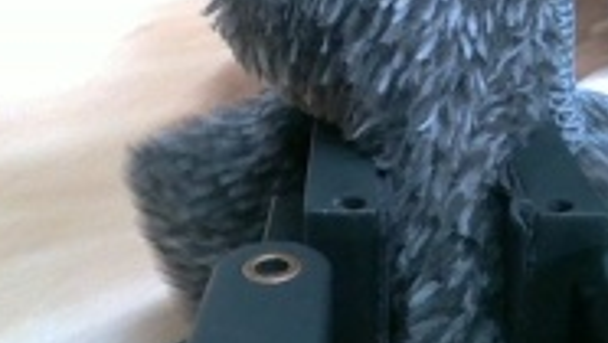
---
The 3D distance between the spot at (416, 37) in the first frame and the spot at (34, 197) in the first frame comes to 17.0 cm.
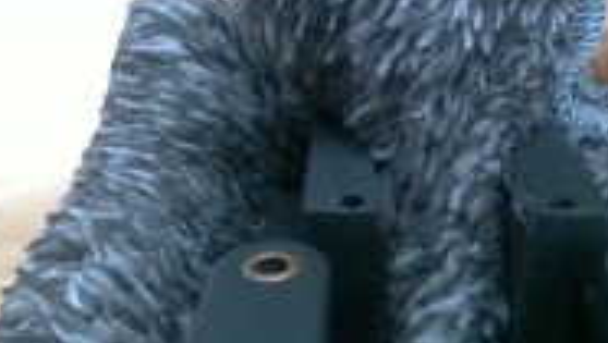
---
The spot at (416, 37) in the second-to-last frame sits 9.3 cm from the camera.
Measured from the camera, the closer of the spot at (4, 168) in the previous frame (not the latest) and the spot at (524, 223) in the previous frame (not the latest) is the spot at (524, 223) in the previous frame (not the latest).
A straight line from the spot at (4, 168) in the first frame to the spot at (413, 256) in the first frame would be 17.9 cm long.
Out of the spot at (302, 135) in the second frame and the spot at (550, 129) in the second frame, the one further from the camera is the spot at (302, 135) in the second frame.
